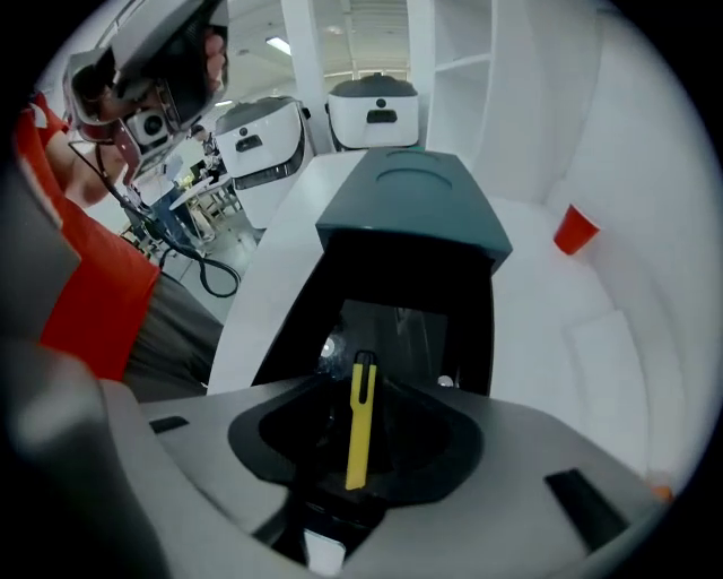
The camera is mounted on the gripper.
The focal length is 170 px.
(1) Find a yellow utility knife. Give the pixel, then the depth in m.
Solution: (359, 412), 0.100 m
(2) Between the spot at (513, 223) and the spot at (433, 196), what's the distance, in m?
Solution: 0.221 m
